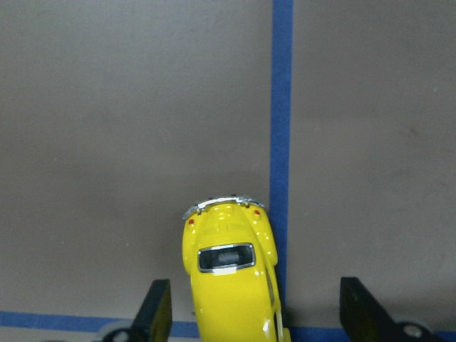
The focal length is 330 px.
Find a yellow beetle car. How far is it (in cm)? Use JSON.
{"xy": [229, 245], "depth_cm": 15.4}
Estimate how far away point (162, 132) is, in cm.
17.5
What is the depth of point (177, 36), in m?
0.168
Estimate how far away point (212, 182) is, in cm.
17.8
